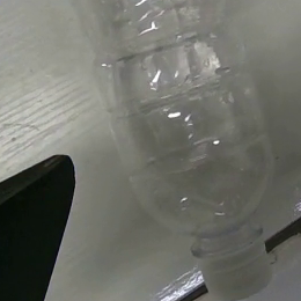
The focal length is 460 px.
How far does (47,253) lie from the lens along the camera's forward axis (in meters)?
0.14

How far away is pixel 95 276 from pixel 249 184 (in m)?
0.09

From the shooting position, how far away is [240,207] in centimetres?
22.9

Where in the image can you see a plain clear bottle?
[178,94]

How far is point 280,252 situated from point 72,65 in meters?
0.14

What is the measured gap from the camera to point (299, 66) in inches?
9.01

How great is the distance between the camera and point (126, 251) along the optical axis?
231mm

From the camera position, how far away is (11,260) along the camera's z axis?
0.12m

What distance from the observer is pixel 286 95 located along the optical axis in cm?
22.9

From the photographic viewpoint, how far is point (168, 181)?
22.9cm

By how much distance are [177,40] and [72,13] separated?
0.172ft

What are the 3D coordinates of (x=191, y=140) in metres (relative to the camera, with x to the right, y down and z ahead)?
(0.021, -0.005, 0.227)

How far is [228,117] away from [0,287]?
0.15 meters

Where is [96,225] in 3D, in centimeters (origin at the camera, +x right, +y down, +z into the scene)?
(-2.5, 3.6, 23.0)

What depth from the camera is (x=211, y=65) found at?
22.6 cm
